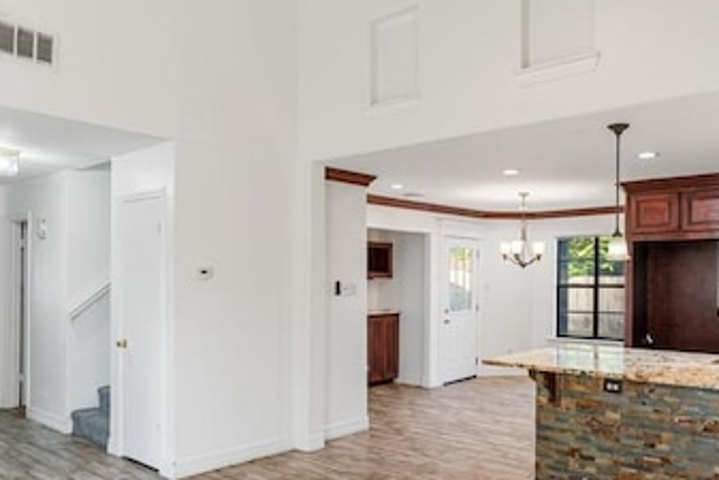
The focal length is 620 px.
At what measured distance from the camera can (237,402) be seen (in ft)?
16.8

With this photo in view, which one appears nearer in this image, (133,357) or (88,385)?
(133,357)

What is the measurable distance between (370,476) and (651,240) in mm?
3662

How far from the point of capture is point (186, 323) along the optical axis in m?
4.84

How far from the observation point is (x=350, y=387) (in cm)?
595

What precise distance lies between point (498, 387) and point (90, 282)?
5277 mm

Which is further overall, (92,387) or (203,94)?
(92,387)

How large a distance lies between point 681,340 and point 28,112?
6.09m

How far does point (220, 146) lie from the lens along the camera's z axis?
5.15 m

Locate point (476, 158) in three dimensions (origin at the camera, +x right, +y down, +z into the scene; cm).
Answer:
(100, -67, 526)

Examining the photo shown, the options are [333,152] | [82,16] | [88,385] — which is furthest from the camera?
[88,385]

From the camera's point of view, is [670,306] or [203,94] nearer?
[203,94]

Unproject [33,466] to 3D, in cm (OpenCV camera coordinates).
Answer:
(-253, 179, 505)

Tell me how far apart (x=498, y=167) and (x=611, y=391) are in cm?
250

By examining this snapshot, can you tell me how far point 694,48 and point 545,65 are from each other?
2.90ft

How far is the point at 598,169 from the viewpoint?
565 centimetres

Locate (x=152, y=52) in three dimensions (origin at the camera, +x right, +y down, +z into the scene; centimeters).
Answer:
(-145, -131, 480)

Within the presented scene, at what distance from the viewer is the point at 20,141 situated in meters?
5.04

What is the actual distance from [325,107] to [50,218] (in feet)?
10.2

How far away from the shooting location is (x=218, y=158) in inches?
202

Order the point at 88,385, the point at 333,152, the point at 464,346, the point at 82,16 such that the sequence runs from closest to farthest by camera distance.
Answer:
the point at 82,16 → the point at 333,152 → the point at 88,385 → the point at 464,346

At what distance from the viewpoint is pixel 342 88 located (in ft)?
17.4

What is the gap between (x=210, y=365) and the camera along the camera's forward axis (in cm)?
496
